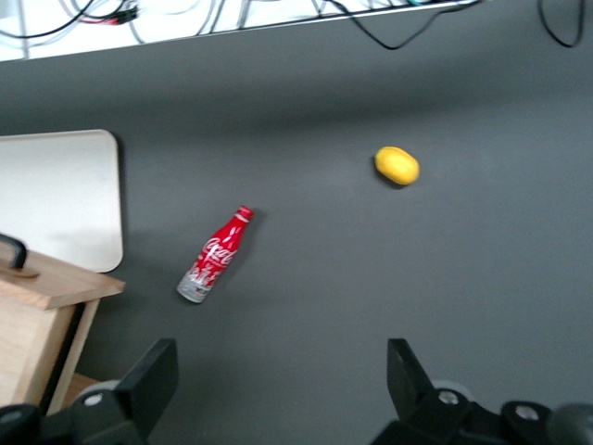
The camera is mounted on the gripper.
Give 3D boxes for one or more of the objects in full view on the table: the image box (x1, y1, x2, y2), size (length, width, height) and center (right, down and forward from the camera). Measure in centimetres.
- yellow lemon: [374, 146, 420, 185]; [8.2, 5.5, 3.9]; [18.1, -10.3, 65.0] cm

